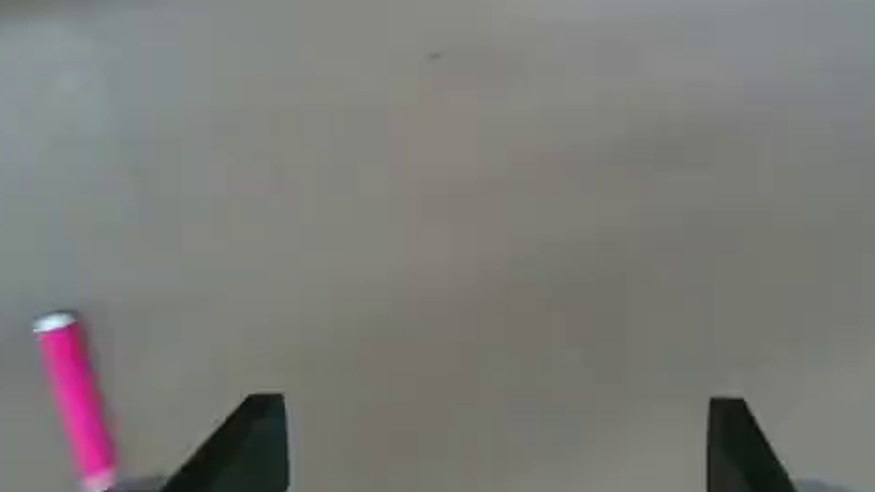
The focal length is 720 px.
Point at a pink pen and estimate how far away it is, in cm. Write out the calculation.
Pixel: (73, 396)
Edge pixels: (56, 410), (102, 396)
Span in pixels = sqrt((102 - 56)**2 + (410 - 396)**2) = 48 px
True span ~ 2.7 cm
Distance from the camera = focal length * true span / span in pixels = 720 * 2.7 / 48 = 40.5 cm
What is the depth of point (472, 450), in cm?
49.2
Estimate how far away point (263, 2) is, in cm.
41.2
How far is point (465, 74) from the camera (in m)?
0.451
